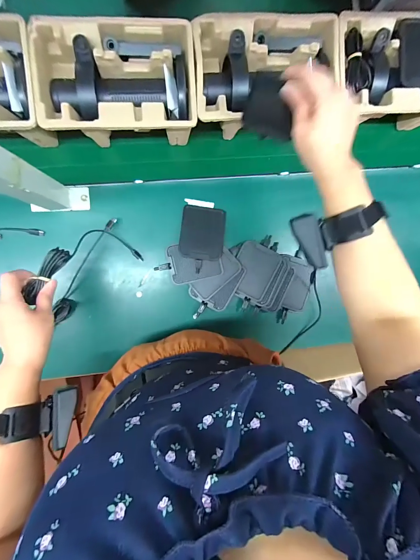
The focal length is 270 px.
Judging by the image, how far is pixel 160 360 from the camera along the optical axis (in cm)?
38.1

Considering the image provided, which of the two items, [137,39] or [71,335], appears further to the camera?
[71,335]

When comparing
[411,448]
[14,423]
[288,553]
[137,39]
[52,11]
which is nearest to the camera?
[288,553]

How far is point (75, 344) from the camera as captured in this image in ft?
1.721

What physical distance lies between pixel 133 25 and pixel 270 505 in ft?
1.832

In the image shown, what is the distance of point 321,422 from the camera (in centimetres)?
19.0

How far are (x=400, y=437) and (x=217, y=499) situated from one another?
0.422ft

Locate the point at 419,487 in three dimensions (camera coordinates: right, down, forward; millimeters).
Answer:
(120, 119, 156)

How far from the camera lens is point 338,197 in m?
0.312

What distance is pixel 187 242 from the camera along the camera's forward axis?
0.507 meters

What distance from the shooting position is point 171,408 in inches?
8.61

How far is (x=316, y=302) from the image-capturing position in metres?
0.533

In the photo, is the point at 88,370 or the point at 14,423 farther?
the point at 88,370

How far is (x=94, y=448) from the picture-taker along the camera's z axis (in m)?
0.197

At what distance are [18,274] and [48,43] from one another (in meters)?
0.330

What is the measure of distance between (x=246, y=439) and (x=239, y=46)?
0.516m

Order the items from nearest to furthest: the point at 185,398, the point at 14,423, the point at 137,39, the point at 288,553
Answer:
the point at 288,553
the point at 185,398
the point at 14,423
the point at 137,39

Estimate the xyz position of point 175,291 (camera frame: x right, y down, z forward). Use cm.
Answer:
(-6.8, 2.4, 54.7)

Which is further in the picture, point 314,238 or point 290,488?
point 314,238

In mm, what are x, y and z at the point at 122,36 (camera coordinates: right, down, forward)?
(-125, -349, 392)

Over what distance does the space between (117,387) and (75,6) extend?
639 mm

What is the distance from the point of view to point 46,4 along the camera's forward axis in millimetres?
464

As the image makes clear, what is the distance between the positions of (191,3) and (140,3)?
0.331 ft
